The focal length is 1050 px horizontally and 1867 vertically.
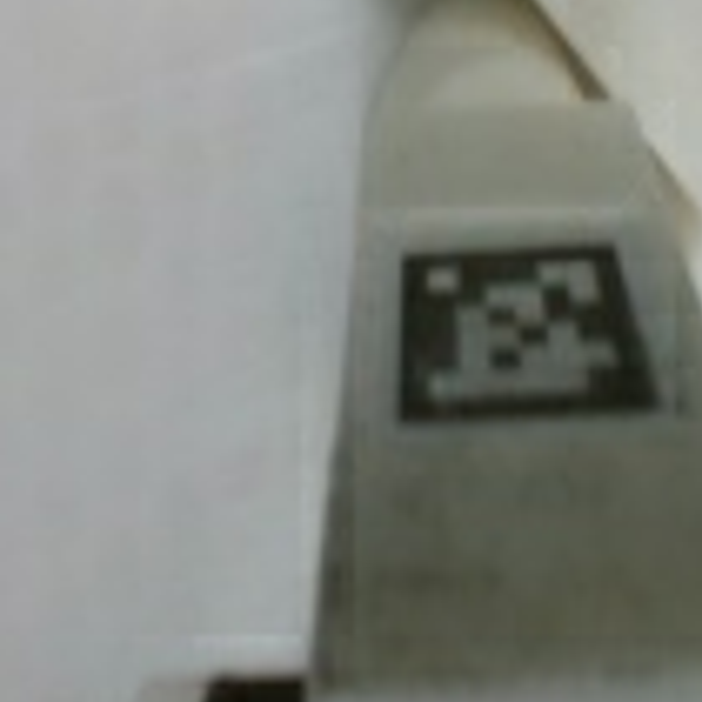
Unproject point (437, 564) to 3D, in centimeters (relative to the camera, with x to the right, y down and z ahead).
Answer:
(0.5, 0.7, 6.5)

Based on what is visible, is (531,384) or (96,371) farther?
(96,371)

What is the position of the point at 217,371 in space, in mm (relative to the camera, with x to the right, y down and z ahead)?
(-20, 2, 161)

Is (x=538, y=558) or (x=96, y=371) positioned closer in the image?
(x=538, y=558)

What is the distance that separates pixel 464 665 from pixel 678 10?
0.075m

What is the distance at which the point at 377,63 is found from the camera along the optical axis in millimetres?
150

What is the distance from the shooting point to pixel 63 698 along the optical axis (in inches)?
6.79

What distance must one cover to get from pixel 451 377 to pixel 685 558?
2.0 centimetres

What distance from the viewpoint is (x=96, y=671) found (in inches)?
6.76

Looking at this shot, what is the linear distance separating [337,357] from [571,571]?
0.097 m

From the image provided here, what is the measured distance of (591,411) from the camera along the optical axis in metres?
0.074

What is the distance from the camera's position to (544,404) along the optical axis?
0.075 metres

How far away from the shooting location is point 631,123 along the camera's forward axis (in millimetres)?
120

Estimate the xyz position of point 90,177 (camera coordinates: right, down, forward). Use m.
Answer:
(-0.037, -0.014, 0.155)

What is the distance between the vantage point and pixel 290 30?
0.149 m

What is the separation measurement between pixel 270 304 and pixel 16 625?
0.159 feet

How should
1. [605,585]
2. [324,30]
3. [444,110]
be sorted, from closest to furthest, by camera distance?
[605,585]
[444,110]
[324,30]

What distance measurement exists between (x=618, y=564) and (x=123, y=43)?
0.103m

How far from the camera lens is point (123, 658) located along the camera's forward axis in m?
0.171

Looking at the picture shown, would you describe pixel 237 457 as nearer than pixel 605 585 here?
No

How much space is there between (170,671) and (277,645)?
1.7 cm

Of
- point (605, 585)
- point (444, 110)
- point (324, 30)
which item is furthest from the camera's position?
point (324, 30)

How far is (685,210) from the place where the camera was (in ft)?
0.413
